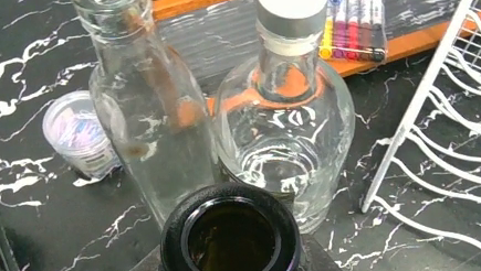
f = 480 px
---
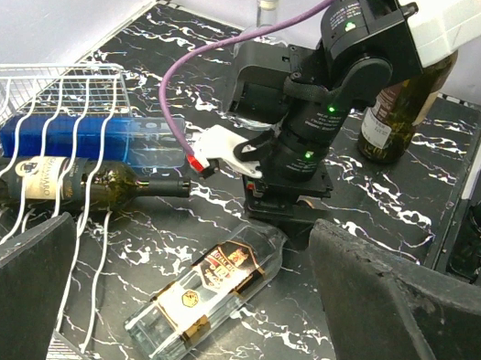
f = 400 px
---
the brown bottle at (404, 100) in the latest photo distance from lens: 540mm.
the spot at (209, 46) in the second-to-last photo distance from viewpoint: 503mm.
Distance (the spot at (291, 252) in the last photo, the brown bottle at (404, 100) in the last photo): 249mm.
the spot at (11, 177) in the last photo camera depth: 502mm.
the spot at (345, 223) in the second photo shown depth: 579mm.
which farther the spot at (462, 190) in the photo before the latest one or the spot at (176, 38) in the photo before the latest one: The spot at (176, 38) in the photo before the latest one.
